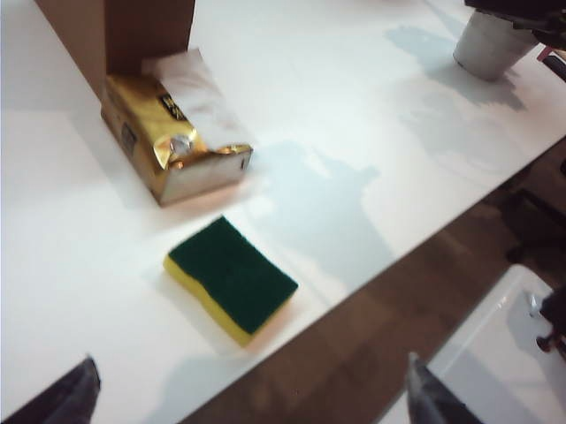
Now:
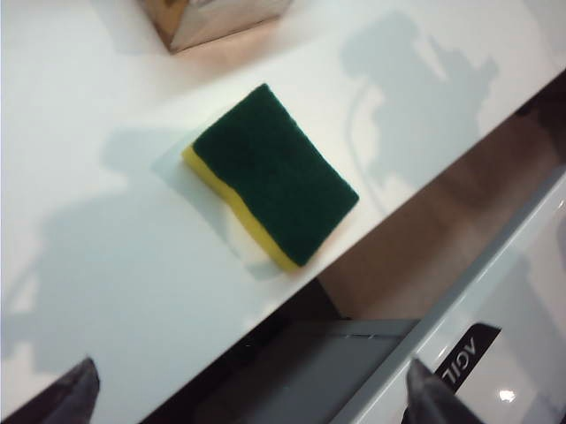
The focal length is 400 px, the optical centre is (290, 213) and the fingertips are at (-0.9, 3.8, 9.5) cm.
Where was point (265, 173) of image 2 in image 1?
[223, 271]
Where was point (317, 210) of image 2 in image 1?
[263, 293]
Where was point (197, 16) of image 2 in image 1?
[177, 181]
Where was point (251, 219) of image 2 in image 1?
[211, 301]
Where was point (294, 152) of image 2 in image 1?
[245, 256]
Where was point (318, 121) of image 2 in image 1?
[271, 243]
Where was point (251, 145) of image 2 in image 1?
[212, 252]
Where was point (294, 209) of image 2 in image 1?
[245, 293]
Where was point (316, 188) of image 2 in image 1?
[262, 278]
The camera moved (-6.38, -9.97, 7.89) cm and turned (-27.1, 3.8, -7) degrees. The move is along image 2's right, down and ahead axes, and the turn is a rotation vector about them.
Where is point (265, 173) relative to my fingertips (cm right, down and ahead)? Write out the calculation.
Same point in image 1: (223, 271)
Lens distortion: small
Corrected for the turn = (223, 271) rotated by (27.1, -3.8, 7) degrees = (196, 65)
Parallax in y = 65 - 173 = -108 px
Pixels from centre = 65 - 213 = -148 px
Depth = (focal length · move down - pixels from centre · move ahead) / parallax = (400 · (-9.97) - (-148) · 7.89) / (-108) = (-3988 - (-1167.72)) / (-108) = -2820.28 / (-108) = 26.1 cm
Right of the camera = (x - centre x) · depth / focal length = (265 - 290) · 26.1 / 400 = -1.6 cm
Down from the camera = (y - centre y) · depth / focal length = (173 - 213) · 26.1 / 400 = -2.6 cm
Offset = (right, down, depth) - fingertips = (-1.6, -2.6, 26.1) - (-0.9, 3.8, 9.5) = (-0.7, -6.4, 16.6) cm
Is that point where the fingertips would close? no
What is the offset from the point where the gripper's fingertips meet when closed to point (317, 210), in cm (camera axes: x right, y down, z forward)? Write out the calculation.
Same point in image 1: (263, 293)
Lens distortion: small
Corrected for the turn = (263, 293) rotated by (27.1, -3.8, 7) degrees = (237, 94)
Parallax in y = 94 - 210 = -116 px
Pixels from centre = 94 - 213 = -119 px
Depth = (focal length · move down - pixels from centre · move ahead) / parallax = (400 · (-9.97) - (-119) · 7.89) / (-116) = (-3988 - (-938.91)) / (-116) = -3049.09 / (-116) = 26.3 cm
Right of the camera = (x - centre x) · depth / focal length = (317 - 290) · 26.3 / 400 = 1.8 cm
Down from the camera = (y - centre y) · depth / focal length = (210 - 213) · 26.3 / 400 = -0.2 cm
Offset = (right, down, depth) - fingertips = (1.8, -0.2, 26.3) - (-0.9, 3.8, 9.5) = (2.7, -4.0, 16.8) cm
Is that point where the fingertips would close? no
